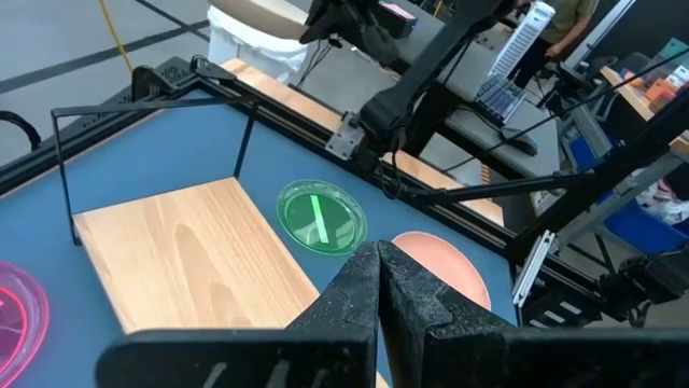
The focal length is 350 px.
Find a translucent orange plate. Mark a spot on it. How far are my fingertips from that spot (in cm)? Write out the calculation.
Where the fingertips would meet: at (380, 258), depth: about 11.0 cm
Translucent orange plate: at (426, 248), depth: about 61.1 cm
Ahead = object depth - fingertip depth = 61.1 - 11.0 = 50.1 cm
Right of the fingertips: about 12.9 cm
Down from the fingertips: about 7.0 cm
Distance = sqrt(ahead^2 + right^2 + down^2) = sqrt(50.1^2 + 12.9^2 + 7.0^2) = 52.2 cm
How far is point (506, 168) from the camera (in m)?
0.892
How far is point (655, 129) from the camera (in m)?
0.506
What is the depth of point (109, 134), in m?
0.516
